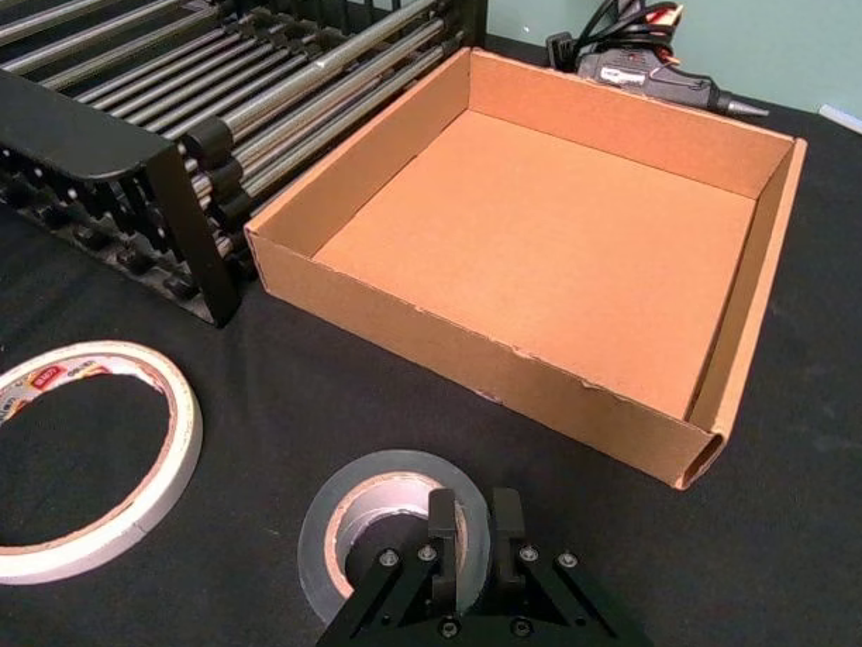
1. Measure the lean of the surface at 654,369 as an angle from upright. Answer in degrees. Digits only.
89
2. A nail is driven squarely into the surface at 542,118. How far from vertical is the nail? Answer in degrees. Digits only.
86
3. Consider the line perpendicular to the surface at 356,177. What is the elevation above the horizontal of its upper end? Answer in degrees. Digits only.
1
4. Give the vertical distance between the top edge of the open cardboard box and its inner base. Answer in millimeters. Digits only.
39
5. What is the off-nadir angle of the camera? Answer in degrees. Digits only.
40
